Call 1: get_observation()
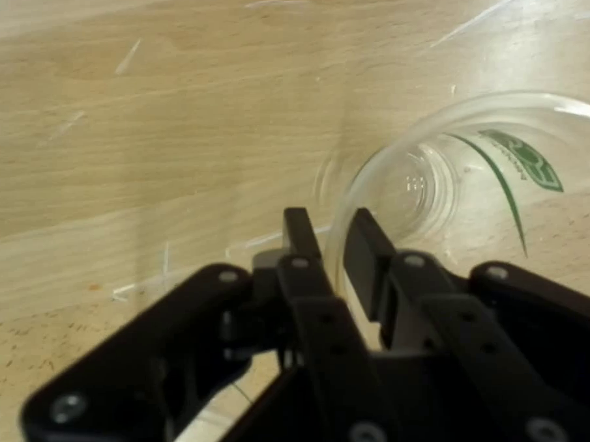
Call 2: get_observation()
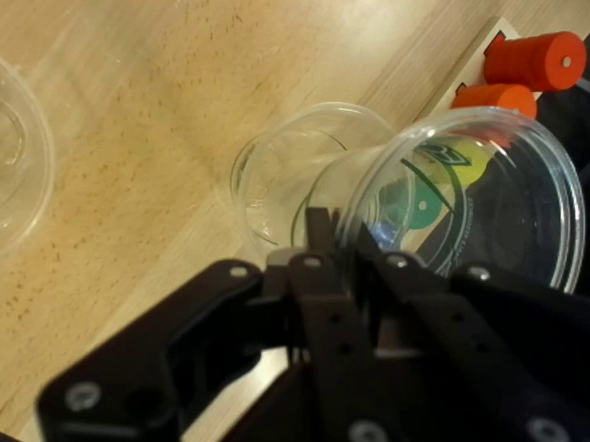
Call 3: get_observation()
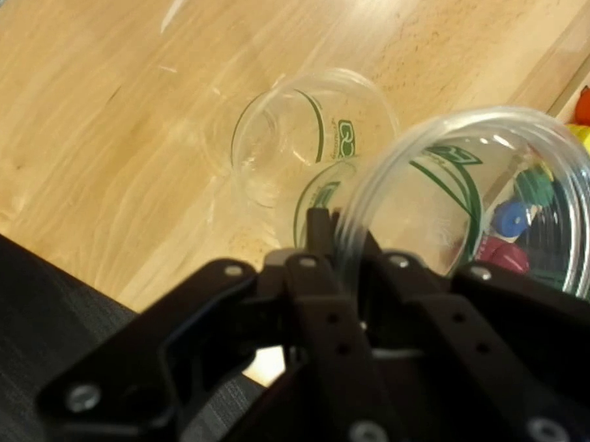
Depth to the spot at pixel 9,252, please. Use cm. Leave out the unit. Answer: 107.0
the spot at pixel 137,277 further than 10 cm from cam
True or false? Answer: true
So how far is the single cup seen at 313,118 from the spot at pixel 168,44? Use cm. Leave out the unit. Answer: 11.1
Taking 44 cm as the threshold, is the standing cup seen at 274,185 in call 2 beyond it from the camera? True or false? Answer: false
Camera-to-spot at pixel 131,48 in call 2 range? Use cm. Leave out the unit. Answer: 27.6
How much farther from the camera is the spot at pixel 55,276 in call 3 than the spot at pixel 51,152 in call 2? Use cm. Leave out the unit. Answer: 86.0
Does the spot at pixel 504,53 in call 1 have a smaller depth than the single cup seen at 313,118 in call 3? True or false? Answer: true
